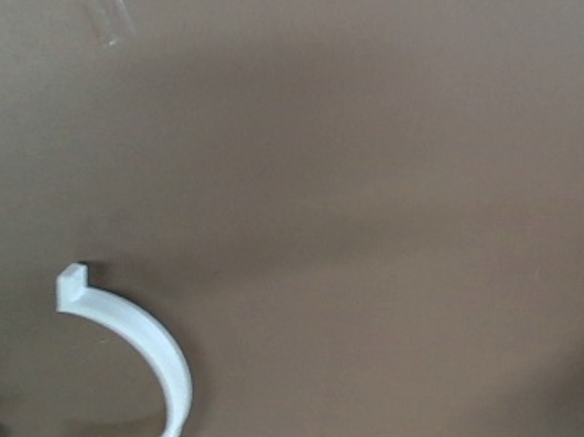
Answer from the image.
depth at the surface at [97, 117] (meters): 0.428
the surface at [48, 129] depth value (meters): 0.435
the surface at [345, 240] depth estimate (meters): 0.436
